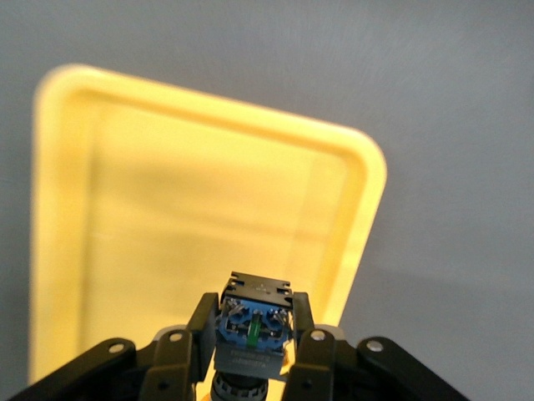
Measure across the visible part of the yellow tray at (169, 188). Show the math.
Physical size ≈ 27.1 cm
Opposite edges: (33, 223), (369, 229)
Size in pixels = √((369 − 33)² + (229 − 223)²) = 336 px
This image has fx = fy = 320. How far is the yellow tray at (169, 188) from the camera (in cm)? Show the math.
Depth = focal length × physical size ÷ size in pixels = 320 × 27.1 ÷ 336 = 25.8 cm
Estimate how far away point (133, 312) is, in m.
0.315
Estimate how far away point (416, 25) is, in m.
0.241
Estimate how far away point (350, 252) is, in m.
0.262
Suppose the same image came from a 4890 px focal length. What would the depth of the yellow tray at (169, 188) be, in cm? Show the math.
Depth = focal length × physical size ÷ size in pixels = 4890 × 27.1 ÷ 336 = 394.4 cm
